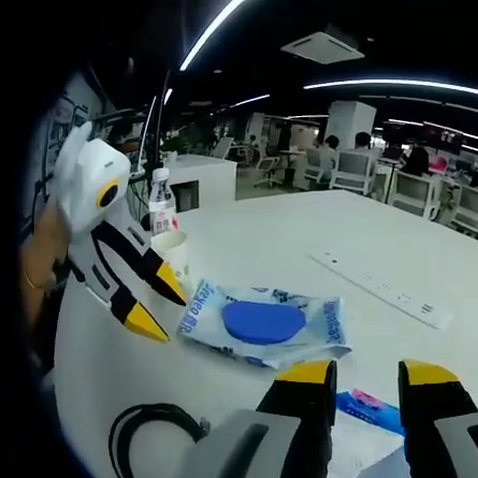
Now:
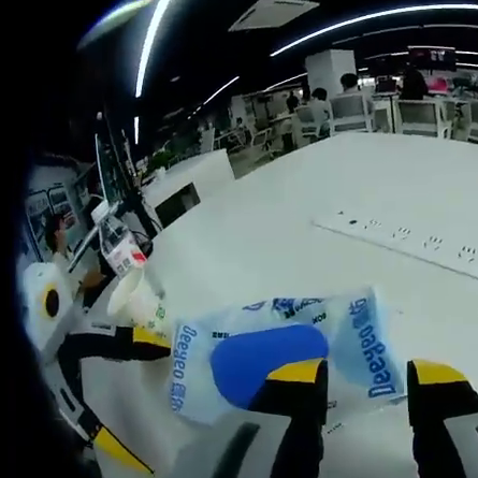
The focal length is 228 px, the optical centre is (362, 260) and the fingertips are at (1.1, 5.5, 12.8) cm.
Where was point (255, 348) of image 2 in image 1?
[257, 313]
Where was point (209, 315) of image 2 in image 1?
[226, 286]
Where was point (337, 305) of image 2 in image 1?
[316, 302]
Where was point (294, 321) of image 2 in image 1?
[285, 303]
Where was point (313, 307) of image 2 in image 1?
[300, 300]
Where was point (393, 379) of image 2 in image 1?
[341, 339]
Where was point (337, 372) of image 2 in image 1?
[308, 333]
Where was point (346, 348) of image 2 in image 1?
[316, 323]
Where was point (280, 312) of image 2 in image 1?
[277, 297]
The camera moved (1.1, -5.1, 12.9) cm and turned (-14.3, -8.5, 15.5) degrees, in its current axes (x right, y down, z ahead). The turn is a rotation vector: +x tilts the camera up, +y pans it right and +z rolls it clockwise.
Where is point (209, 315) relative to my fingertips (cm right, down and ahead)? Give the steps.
Match in image 1: (226, 286)
Lens distortion: too large to triangulate
Depth by eye ≈ 19.7 cm
Right of the camera ≈ -16.2 cm
Down from the camera ≈ 5.8 cm
From the fingertips = (right, down, depth) - fingertips = (-16.2, 5.8, 19.7) - (1.1, 5.5, 12.8) = (-17.3, 0.3, 6.9) cm
Between the fingers? no
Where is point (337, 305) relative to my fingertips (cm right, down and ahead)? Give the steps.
Match in image 1: (316, 302)
Lens distortion: small
Corrected for the turn = (316, 302) rotated by (14.3, 8.5, -15.5) degrees = (356, 251)
Shift in y = 251 - 305 = -54 px
Pixels from centre = 251 - 260 = -9 px
Depth = (focal length · move down - pixels from centre · move ahead) / shift = (228 · (-5.1) - (-9) · 12.9) / (-54) = (-1162.8 - (-116.1)) / (-54) = -1046.7 / (-54) = 19.4 cm
Right of the camera = (x - centre x) · depth / focal length = (337 - 362) · 19.4 / 228 = -2.1 cm
Down from the camera = (y - centre y) · depth / focal length = (305 - 260) · 19.4 / 228 = 3.8 cm
From the fingertips = (right, down, depth) - fingertips = (-2.1, 3.8, 19.4) - (1.1, 5.5, 12.8) = (-3.2, -1.7, 6.6) cm
Between the fingers? no
